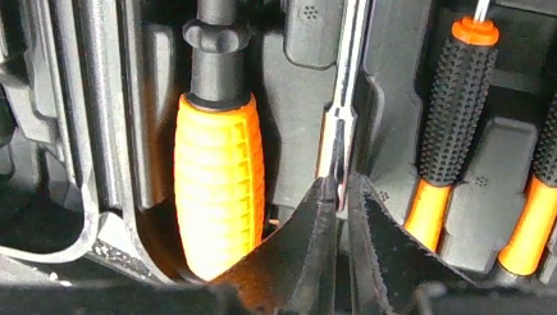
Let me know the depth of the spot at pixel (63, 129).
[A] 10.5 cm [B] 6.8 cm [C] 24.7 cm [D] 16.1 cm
D
